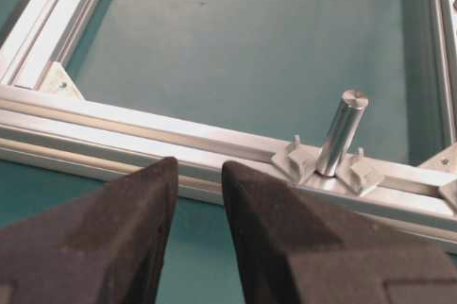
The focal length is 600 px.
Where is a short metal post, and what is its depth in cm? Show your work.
Pixel: (354, 100)
Endpoints: (329, 128), (352, 138)
Size in pixels = sqrt((352 - 329)^2 + (138 - 128)^2) = 25 px
Physical size: about 1.1 cm
Distance from the camera = focal length * physical size / size in pixels = 600 * 1.1 / 25 = 26.4 cm
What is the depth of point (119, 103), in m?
0.369
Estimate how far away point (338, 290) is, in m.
0.074
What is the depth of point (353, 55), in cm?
41.8
